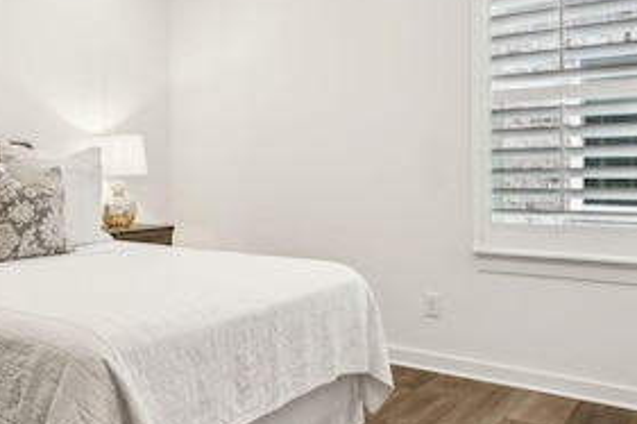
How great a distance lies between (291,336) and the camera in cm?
226

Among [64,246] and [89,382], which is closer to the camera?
[89,382]

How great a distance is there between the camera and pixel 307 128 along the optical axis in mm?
4177

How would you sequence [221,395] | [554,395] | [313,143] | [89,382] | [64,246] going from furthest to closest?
1. [313,143]
2. [554,395]
3. [64,246]
4. [221,395]
5. [89,382]

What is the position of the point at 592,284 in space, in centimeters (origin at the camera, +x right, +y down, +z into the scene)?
(124, 33, 342)

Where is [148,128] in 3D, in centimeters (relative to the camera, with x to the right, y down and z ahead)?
(-121, -59, 456)

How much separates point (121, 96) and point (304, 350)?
2661mm

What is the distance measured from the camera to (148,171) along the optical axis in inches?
180

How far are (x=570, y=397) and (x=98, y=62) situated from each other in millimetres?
3246

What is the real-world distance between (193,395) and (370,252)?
2.29 meters

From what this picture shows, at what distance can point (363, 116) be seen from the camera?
157 inches

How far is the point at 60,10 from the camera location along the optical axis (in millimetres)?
3827

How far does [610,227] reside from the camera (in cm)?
335

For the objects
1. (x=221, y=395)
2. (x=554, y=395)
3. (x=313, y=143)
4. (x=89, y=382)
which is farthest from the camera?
(x=313, y=143)

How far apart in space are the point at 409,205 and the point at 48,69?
2.26 metres

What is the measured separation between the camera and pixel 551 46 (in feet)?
11.1

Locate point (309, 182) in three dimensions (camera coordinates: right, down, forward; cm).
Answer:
(-8, -19, 419)

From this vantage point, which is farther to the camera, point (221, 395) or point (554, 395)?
point (554, 395)

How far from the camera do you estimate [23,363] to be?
1.60 m

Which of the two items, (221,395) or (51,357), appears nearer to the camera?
(51,357)

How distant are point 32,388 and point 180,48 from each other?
11.5 ft

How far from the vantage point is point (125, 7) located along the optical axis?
4.31 m

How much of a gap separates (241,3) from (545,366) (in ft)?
9.17
